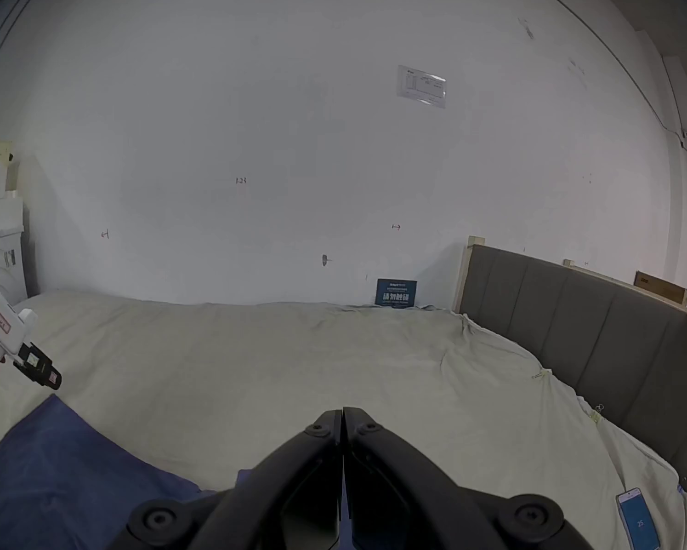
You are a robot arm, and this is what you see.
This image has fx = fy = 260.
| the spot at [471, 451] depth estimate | 12.7 inches. |
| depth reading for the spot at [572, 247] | 47.5 inches. |
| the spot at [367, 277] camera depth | 41.0 inches. |
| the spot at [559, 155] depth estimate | 41.5 inches. |
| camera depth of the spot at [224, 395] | 16.6 inches. |
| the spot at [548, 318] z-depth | 21.8 inches. |
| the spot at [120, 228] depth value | 32.1 inches. |
